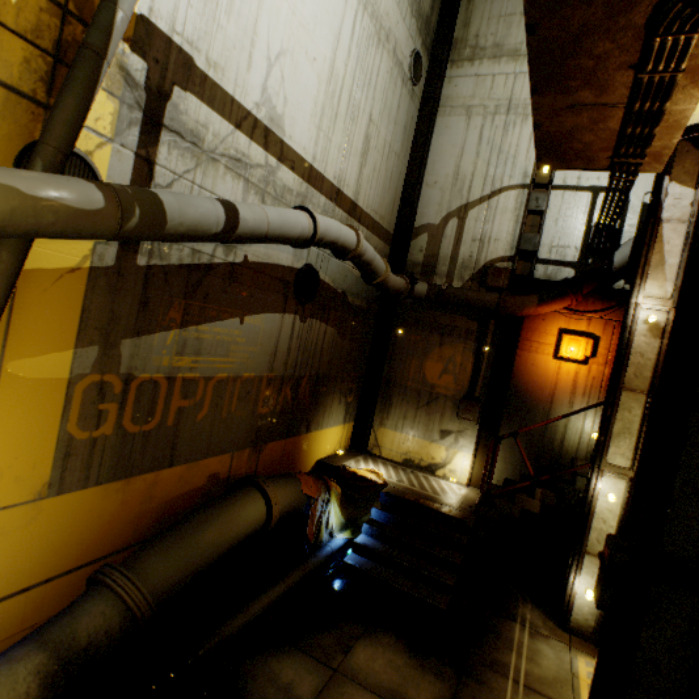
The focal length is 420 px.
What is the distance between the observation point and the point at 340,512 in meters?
9.08

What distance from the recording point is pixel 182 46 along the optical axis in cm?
519

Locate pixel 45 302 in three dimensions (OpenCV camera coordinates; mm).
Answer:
(-3128, -489, 4465)

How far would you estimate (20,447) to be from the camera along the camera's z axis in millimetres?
4550

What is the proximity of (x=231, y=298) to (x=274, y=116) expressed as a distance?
3.03 meters

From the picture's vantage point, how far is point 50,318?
14.9 ft

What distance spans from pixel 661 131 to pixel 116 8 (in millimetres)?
6863

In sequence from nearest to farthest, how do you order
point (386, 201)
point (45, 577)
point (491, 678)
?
point (45, 577)
point (491, 678)
point (386, 201)

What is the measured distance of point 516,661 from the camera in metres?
6.45

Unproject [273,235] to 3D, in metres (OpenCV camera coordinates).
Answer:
(-0.99, -1.50, 5.54)

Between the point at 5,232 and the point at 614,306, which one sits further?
the point at 614,306

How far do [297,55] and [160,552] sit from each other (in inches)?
302

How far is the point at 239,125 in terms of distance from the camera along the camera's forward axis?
20.4 ft

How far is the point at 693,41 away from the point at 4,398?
7.84 meters

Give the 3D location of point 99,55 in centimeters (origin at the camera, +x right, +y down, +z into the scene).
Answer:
(-232, -273, 398)

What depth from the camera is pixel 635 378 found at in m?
7.15

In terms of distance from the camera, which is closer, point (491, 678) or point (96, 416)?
point (96, 416)

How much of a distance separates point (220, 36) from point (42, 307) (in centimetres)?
417

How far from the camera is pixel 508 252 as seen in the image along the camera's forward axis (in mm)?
10654

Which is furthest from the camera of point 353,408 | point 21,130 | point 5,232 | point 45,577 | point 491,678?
point 353,408

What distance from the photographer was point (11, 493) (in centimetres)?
457

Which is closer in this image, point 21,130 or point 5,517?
point 21,130

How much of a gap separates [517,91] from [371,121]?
4.34m
